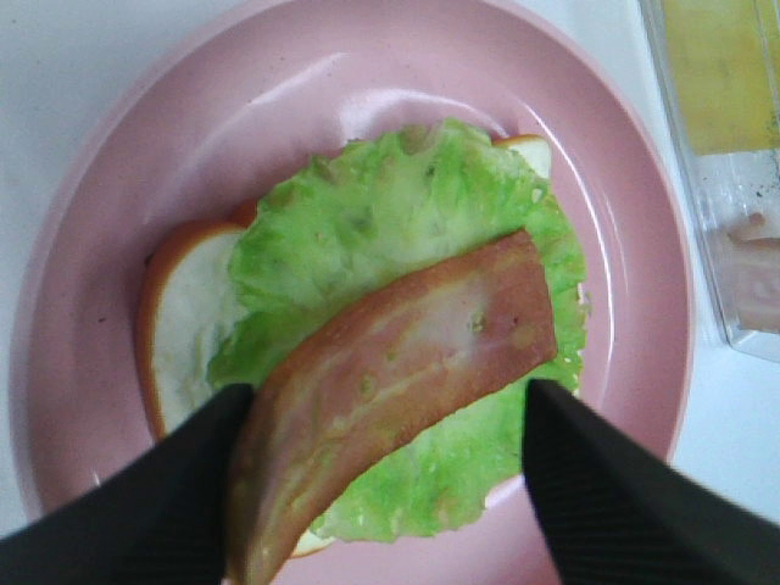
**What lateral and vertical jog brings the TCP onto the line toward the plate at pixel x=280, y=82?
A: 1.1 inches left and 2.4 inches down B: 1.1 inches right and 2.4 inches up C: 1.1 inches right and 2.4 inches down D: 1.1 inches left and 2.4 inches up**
D: 1.1 inches left and 2.4 inches up

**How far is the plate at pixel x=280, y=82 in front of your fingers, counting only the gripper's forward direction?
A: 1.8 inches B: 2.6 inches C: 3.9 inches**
B: 2.6 inches

